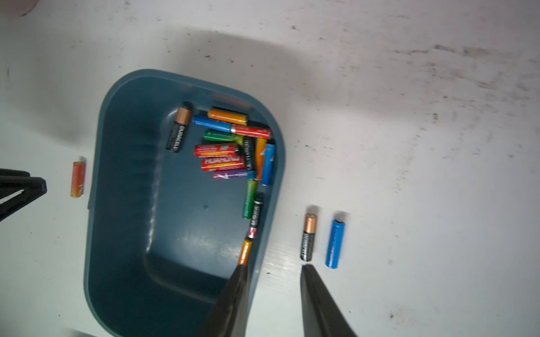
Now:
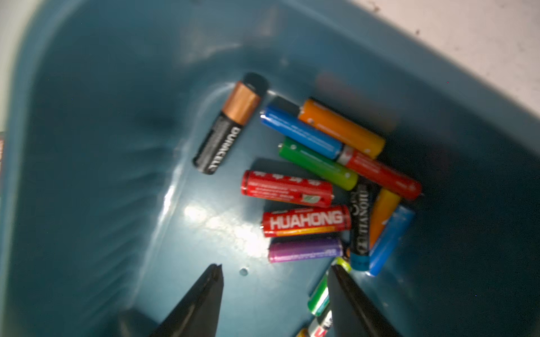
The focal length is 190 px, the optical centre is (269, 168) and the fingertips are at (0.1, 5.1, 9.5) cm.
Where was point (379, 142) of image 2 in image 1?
[244, 117]
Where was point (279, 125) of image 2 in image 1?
[201, 124]
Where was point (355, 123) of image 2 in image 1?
[232, 112]
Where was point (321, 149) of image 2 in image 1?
[222, 129]
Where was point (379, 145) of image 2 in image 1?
[245, 118]
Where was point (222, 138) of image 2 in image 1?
[176, 132]
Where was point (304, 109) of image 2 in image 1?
[208, 112]
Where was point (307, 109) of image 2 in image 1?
[210, 112]
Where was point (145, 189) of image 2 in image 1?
[147, 168]
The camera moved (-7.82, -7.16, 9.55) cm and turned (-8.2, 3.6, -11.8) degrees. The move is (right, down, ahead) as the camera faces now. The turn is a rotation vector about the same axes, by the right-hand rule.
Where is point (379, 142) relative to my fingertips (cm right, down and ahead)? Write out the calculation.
In image 1: (244, 117)
Lens distortion: small
With the camera's turn undone = (244, 117) rotated by (8.2, -3.6, 11.8) degrees = (245, 80)
Disparity in x = 245 - 379 = -134 px
Pixels from centre = 245 - 269 = -24 px
Depth = (focal length * move right - pixels from centre * move ahead) / disparity = (190 * (-7.82) - (-24) * 9.55) / (-134) = (-1485.8 - (-229.2)) / (-134) = -1256.6 / (-134) = 9.4 cm
Right of the camera = (x - centre x) * depth / focal length = (379 - 269) * 9.4 / 190 = 5.4 cm
Down from the camera = (y - centre y) * depth / focal length = (142 - 168) * 9.4 / 190 = -1.3 cm
Offset = (right, down, depth) - fingertips = (5.4, -1.3, 9.4) - (0.1, 5.1, 9.5) = (5.3, -6.4, -0.1) cm
Between the fingers? no
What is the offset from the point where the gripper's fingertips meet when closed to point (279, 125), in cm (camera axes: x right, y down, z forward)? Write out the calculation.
In image 1: (201, 124)
Lens distortion: small
With the camera's turn undone = (201, 124) rotated by (8.2, -3.6, 11.8) degrees = (198, 77)
Disparity in x = 198 - 279 = -81 px
Pixels from centre = 198 - 269 = -71 px
Depth = (focal length * move right - pixels from centre * move ahead) / disparity = (190 * (-7.82) - (-71) * 9.55) / (-81) = (-1485.8 - (-678.05)) / (-81) = -807.75 / (-81) = 10.0 cm
Right of the camera ~ 0.5 cm
Down from the camera ~ -2.1 cm
Offset = (right, down, depth) - fingertips = (0.5, -2.1, 10.0) - (0.1, 5.1, 9.5) = (0.4, -7.2, 0.5) cm
Between the fingers? no
